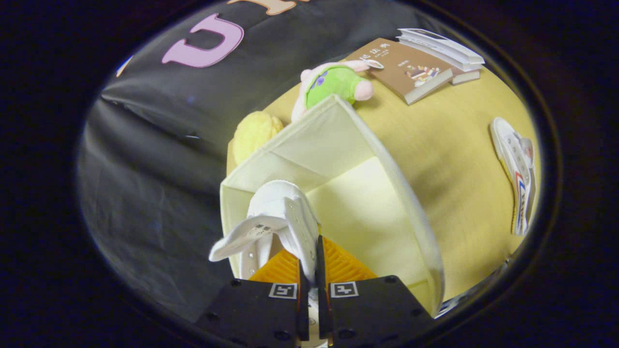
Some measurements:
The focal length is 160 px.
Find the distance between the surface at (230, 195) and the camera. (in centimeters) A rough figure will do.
about 22 centimeters
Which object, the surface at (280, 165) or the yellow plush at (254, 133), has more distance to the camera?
the yellow plush at (254, 133)
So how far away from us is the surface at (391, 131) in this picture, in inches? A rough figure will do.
about 10 inches
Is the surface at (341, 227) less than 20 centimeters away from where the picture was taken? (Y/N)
N
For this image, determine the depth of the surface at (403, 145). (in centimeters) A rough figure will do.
about 25 centimeters
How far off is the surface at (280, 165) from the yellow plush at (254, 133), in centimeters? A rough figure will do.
about 20 centimeters
